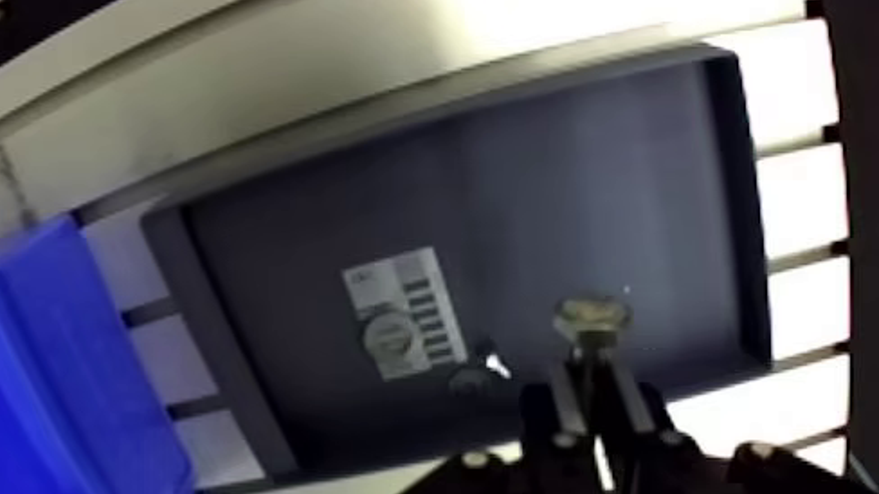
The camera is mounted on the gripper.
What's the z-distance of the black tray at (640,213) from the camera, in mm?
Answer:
245 mm
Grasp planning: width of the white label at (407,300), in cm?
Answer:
3.6 cm
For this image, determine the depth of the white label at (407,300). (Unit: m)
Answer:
0.261 m
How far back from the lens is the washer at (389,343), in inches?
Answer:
10.6 in
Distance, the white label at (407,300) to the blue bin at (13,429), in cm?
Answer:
22.0 cm
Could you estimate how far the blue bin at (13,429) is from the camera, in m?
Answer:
0.295 m
